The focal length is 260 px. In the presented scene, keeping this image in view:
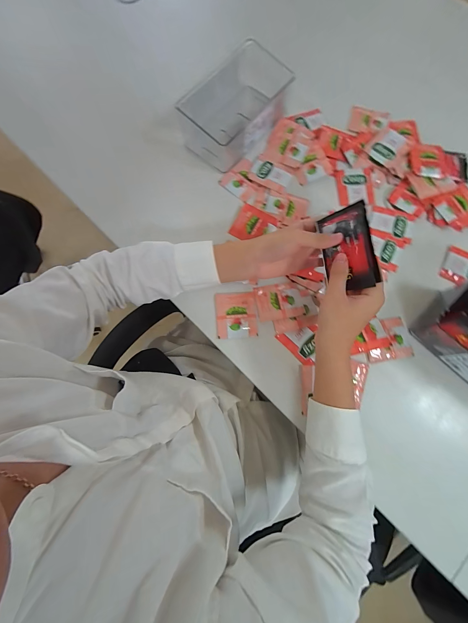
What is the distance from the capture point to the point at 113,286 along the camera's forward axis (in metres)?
0.386

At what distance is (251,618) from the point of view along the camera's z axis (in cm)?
18.5

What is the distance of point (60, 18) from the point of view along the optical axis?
74.3 cm

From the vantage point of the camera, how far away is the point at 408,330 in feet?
1.383

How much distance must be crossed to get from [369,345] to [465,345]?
119 mm

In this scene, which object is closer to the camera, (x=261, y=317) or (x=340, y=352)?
(x=340, y=352)

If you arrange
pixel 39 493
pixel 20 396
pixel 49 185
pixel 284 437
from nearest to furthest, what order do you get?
1. pixel 39 493
2. pixel 20 396
3. pixel 284 437
4. pixel 49 185

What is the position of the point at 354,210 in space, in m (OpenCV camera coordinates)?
(0.145, -0.121, 0.312)

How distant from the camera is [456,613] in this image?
0.504 metres

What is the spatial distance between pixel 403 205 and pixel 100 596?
2.044 feet

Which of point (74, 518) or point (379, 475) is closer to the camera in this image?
point (74, 518)

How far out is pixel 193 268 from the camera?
0.376 meters

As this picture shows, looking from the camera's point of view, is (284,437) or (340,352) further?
(284,437)

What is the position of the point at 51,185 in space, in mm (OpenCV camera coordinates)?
(-1075, -741, 1542)

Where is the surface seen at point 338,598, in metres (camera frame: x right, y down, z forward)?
(0.100, 0.275, 0.242)

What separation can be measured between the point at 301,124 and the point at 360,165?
14.3cm

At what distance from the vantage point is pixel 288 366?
0.410 meters

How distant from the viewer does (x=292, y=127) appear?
1.672ft

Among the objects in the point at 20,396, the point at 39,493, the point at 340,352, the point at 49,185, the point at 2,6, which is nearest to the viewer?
the point at 39,493

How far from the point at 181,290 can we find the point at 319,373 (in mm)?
232

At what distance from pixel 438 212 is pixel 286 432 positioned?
48.2 centimetres

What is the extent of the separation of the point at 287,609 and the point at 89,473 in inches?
7.53

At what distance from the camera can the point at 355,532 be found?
285 millimetres
